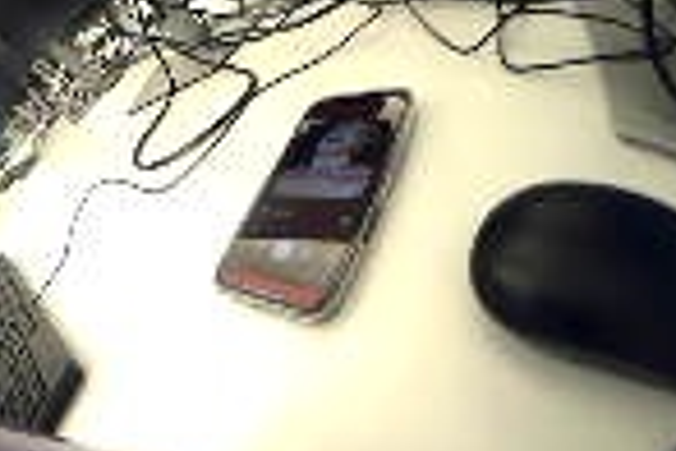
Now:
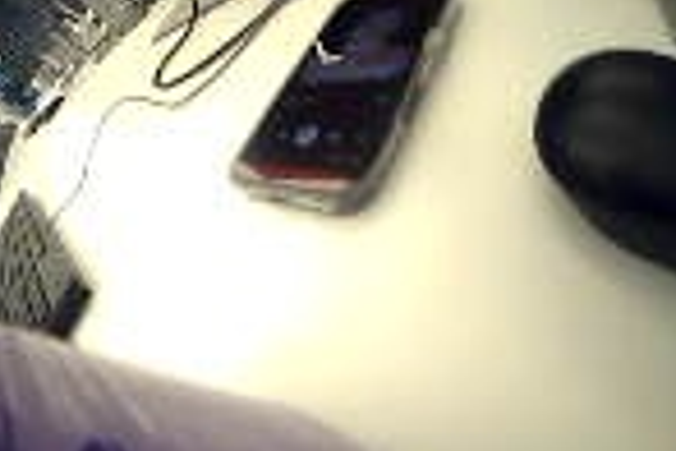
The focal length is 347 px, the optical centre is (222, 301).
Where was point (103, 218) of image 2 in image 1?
[90, 300]
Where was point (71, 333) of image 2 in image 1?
[65, 416]
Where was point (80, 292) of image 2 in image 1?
[74, 375]
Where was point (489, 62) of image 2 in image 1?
[442, 176]
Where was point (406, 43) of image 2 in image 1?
[367, 162]
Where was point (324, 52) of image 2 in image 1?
[293, 165]
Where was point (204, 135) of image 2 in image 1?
[185, 227]
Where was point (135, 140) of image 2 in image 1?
[117, 223]
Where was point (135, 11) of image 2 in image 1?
[110, 75]
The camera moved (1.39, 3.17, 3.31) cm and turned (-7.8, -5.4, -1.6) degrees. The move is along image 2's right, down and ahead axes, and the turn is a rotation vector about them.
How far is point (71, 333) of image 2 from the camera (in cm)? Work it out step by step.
In image 1: (65, 416)
Lens distortion: too large to triangulate
Estimated depth: about 32.6 cm
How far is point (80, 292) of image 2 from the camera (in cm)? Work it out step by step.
In image 1: (74, 375)
Lens distortion: too large to triangulate
Estimated depth: about 32.0 cm
